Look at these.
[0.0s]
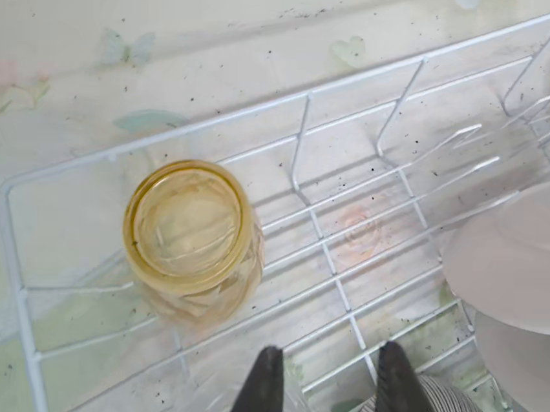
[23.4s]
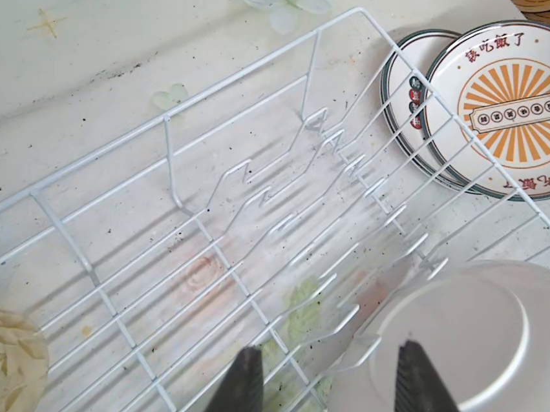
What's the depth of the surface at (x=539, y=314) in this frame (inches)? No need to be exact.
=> 11 inches
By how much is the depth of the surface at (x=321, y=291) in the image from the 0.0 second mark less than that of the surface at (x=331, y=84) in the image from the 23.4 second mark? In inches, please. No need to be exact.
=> 5 inches
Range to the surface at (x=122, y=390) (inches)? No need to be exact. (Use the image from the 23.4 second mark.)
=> 14 inches
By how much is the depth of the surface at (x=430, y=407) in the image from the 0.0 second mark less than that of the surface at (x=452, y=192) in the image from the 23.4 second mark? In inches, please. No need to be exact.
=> 15 inches
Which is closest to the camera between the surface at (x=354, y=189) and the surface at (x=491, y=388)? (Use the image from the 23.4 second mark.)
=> the surface at (x=491, y=388)
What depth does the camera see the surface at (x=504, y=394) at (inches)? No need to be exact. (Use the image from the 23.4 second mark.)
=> 10 inches
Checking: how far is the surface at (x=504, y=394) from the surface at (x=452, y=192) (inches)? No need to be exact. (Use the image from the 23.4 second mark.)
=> 10 inches
